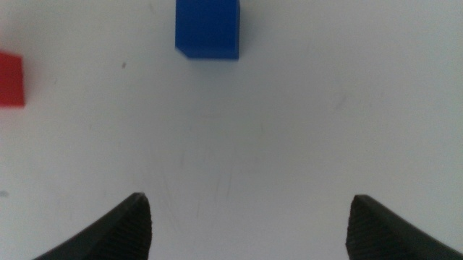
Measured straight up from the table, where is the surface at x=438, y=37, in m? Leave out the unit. 0.000
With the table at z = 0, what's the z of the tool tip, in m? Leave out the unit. 0.196
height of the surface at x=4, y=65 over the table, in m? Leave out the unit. 0.033
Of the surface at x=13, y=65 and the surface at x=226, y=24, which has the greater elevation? surface at x=226, y=24
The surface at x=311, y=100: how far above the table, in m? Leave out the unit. 0.000
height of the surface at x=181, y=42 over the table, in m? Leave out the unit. 0.059
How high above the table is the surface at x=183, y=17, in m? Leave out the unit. 0.061
